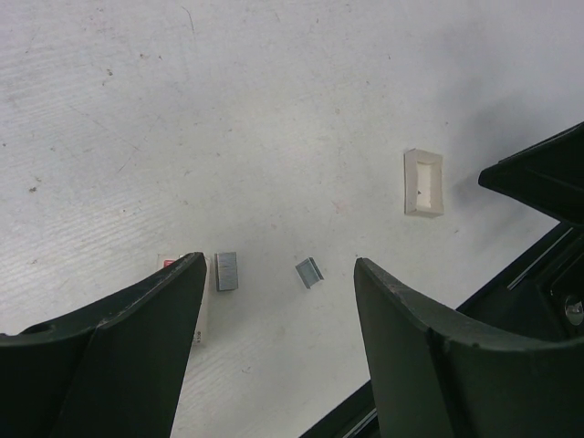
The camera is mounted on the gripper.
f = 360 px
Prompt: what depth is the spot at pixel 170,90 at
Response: That's 23.6 centimeters.

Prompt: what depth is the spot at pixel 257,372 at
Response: That's 23.3 centimeters.

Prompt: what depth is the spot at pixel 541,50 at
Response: That's 40.6 centimeters.

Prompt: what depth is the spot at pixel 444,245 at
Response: That's 30.9 centimeters.

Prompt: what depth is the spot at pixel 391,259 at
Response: That's 28.5 centimeters.

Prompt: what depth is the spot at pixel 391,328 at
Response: That's 9.4 centimeters.

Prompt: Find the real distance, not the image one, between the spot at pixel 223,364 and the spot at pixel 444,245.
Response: Around 20.7 centimeters, point to point.

